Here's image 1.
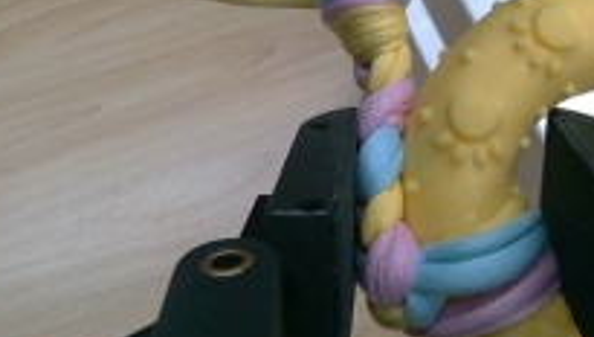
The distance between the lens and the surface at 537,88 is 8 cm.
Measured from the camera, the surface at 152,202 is 34 cm away.
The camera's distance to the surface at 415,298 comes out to 9 cm.
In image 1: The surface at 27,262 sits 33 cm from the camera.
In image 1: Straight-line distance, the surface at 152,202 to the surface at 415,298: 26 cm.
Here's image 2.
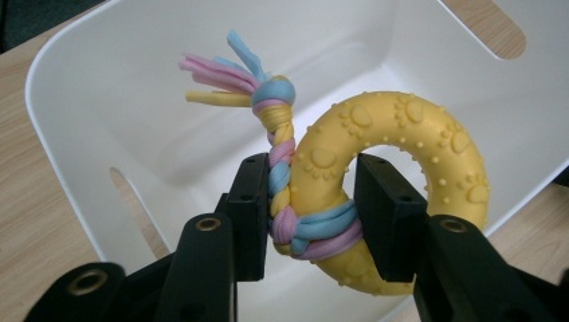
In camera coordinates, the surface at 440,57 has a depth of 24 cm.
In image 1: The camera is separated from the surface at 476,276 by 9 cm.
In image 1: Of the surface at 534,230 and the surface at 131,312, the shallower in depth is the surface at 534,230.
